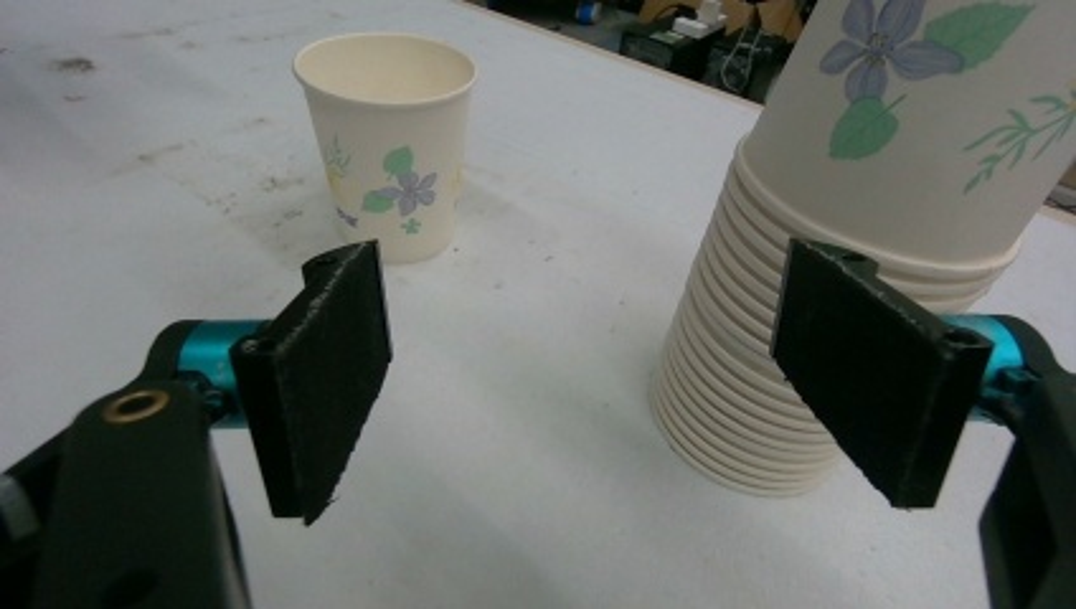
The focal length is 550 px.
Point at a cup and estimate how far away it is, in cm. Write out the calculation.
Pixel: (387, 82)
Endpoints: (385, 34), (385, 260)
Span in the image = 260 − 34 = 226 px
True span ≈ 9.9 cm
Distance from the camera = focal length × true span ÷ span in the image = 550 × 9.9 ÷ 226 = 24.1 cm
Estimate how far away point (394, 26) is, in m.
0.49
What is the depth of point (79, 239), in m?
0.24
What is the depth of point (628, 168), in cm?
34.5
